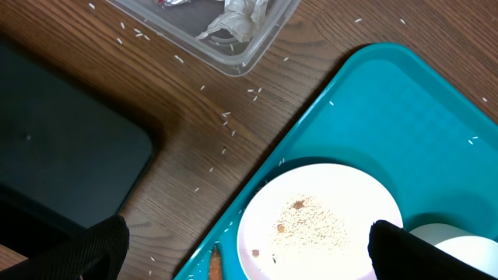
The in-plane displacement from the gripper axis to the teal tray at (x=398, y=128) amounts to 6.5 in right and 1.5 in down.
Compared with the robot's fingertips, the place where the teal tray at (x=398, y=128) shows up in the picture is higher.
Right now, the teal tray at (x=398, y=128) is 9.9 in from the gripper tips.
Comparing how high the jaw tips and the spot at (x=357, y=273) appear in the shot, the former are higher.
